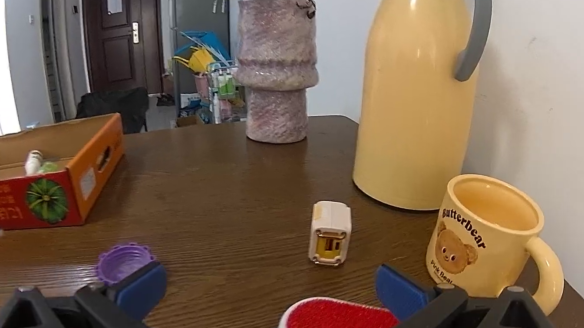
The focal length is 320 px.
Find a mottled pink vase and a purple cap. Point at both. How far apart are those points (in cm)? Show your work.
Mottled pink vase: pixel (277, 55), depth ≈ 45.0 cm
Purple cap: pixel (123, 260), depth ≈ 25.3 cm
Difference across the image ≈ 29.2 cm
Depth difference = 45.0 − 25.3 = 19.7 cm
Distance = √(difference across the image² + depth difference²) = √(29.2² + 19.7²) = 35.2 cm
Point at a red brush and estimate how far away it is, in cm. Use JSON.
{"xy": [337, 327], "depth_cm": 18.5}
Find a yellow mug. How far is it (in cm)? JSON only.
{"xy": [489, 225], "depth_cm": 19.3}
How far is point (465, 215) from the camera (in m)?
0.210
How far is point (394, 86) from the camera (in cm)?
30.6
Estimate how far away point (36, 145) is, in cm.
46.8
